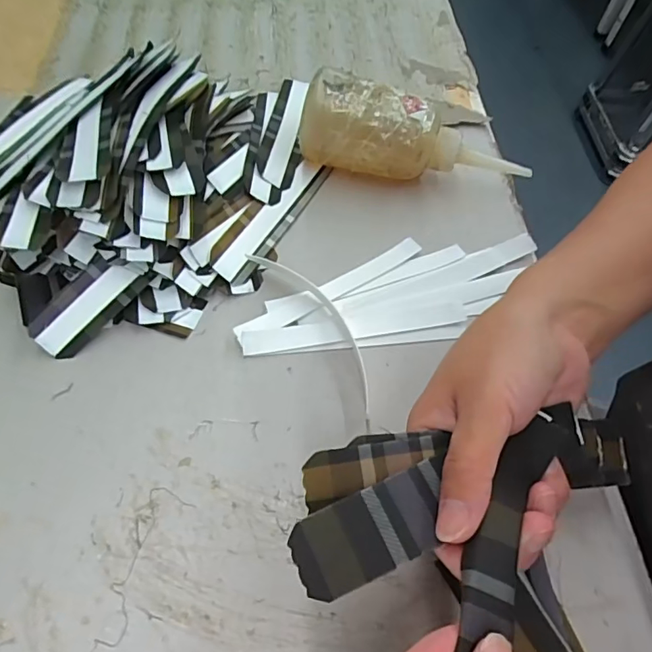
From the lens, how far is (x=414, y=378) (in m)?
0.307

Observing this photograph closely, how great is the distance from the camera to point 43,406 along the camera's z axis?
0.958ft

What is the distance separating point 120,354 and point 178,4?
1.283ft

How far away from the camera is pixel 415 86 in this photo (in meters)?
0.455

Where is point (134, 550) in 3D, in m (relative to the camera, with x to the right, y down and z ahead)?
(-0.097, 0.114, 0.255)

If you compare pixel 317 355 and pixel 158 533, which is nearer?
pixel 158 533

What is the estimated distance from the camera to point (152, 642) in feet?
0.770

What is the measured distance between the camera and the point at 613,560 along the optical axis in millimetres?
257

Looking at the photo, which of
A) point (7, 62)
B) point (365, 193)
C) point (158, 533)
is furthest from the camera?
point (7, 62)

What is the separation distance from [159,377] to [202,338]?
36 millimetres

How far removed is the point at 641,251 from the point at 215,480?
0.254m

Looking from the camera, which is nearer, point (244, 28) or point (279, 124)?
point (279, 124)

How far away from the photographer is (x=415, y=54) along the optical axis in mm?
477

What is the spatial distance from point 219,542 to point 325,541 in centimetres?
8.5

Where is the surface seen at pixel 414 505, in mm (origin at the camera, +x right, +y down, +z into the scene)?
(37, 74, 208)

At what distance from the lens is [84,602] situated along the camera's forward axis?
242 millimetres

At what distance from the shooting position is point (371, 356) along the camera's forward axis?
1.034ft

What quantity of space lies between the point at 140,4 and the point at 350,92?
31.1 centimetres

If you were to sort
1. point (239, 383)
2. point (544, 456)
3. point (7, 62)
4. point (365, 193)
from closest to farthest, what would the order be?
1. point (544, 456)
2. point (239, 383)
3. point (365, 193)
4. point (7, 62)

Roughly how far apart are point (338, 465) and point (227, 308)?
0.151 metres

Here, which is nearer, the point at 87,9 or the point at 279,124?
the point at 279,124

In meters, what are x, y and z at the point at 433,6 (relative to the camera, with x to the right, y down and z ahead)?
(0.108, -0.324, 0.510)

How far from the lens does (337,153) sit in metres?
0.367
